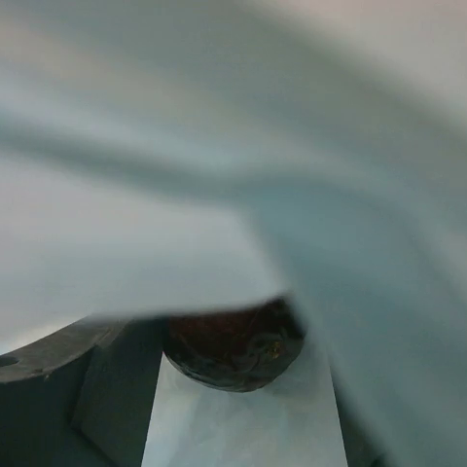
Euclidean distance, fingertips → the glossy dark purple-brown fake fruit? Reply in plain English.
Roughly 3 cm.
